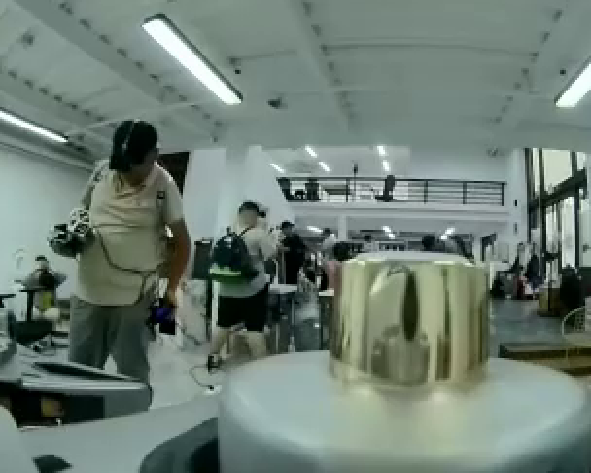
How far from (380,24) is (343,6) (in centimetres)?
28.5

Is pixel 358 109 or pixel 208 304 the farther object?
pixel 208 304

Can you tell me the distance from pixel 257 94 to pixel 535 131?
3015mm

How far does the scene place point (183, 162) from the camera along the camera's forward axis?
4393mm

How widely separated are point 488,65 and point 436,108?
843 millimetres

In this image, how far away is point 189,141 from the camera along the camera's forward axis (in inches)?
159.97

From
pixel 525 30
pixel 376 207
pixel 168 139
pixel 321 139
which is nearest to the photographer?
pixel 525 30

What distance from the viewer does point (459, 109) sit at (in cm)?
254.5

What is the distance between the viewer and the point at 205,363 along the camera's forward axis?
2.85m

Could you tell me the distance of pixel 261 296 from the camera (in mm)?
2746

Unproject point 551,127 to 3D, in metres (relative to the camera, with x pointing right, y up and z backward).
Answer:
(2.673, 1.291, -2.286)

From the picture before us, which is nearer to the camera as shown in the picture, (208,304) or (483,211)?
(208,304)

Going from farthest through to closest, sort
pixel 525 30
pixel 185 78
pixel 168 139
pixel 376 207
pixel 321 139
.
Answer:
1. pixel 376 207
2. pixel 168 139
3. pixel 321 139
4. pixel 185 78
5. pixel 525 30

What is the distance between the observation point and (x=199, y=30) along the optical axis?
208.6cm

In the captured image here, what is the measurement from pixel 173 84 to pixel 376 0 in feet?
7.09

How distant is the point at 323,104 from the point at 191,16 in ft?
4.95

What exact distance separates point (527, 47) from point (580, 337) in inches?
114.67

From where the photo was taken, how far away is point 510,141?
99.43 inches

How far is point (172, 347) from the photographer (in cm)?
329.9

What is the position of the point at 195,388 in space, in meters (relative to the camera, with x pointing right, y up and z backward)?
(-0.837, -1.143, -2.254)

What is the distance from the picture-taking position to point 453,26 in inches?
61.01

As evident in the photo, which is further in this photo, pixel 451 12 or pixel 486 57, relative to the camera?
pixel 486 57

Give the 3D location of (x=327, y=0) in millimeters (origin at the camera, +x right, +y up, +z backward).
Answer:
(89, 1494, -1640)
